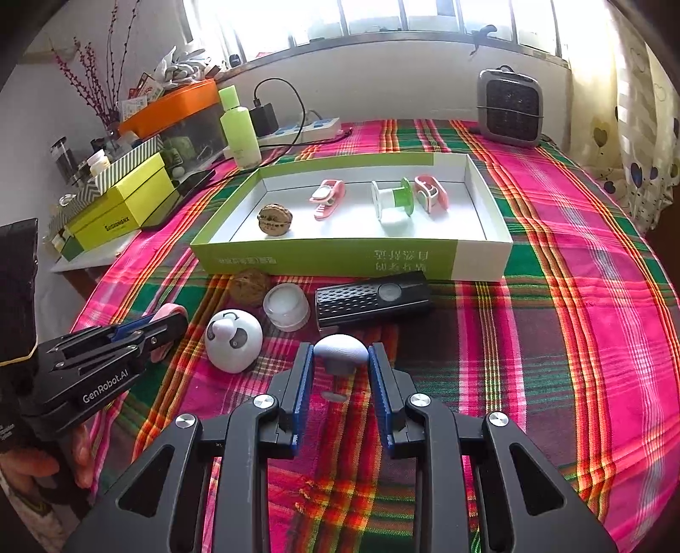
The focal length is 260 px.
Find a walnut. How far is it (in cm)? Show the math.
Position in the image: (275, 218)
Edge pixels: (264, 233), (284, 207)
Span in pixels = sqrt((284 - 264)**2 + (233 - 207)**2) = 33 px
Real span ~ 2.9 cm
Distance from the camera = focal length * real span / span in pixels = 260 * 2.9 / 33 = 22.8 cm
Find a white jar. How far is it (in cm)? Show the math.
Position in the image: (287, 306)
Edge pixels: (275, 286), (299, 329)
Span in pixels = sqrt((299 - 275)**2 + (329 - 286)**2) = 49 px
Real span ~ 3.2 cm
Distance from the camera = focal length * real span / span in pixels = 260 * 3.2 / 49 = 17.0 cm
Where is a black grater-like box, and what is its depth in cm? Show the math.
Position in the image: (372, 300)
Edge pixels: (315, 309), (429, 289)
Span in pixels = sqrt((429 - 315)**2 + (309 - 289)**2) = 116 px
Real span ~ 6.5 cm
Distance from the camera = focal length * real span / span in pixels = 260 * 6.5 / 116 = 14.6 cm
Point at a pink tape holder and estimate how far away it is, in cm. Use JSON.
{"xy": [432, 192], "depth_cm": 22.3}
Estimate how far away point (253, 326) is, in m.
0.152
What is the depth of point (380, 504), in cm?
8.9
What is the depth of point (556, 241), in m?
0.168
